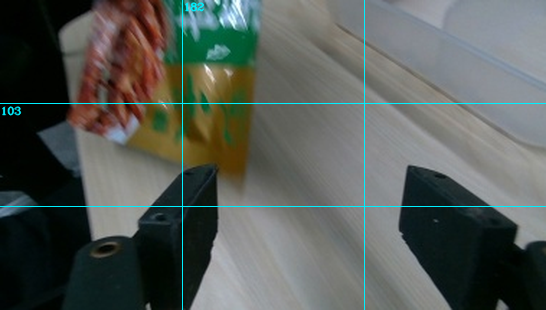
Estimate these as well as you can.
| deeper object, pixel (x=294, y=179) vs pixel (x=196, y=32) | pixel (x=294, y=179) |
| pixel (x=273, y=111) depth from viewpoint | 0.247 meters |
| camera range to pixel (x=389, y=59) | 0.243 meters |
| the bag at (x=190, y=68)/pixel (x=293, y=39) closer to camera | the bag at (x=190, y=68) |
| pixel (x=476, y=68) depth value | 0.165 meters |
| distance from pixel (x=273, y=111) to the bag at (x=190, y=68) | 0.088 meters |
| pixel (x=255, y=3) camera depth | 0.158 meters |
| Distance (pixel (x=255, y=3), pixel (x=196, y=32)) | 0.035 meters |
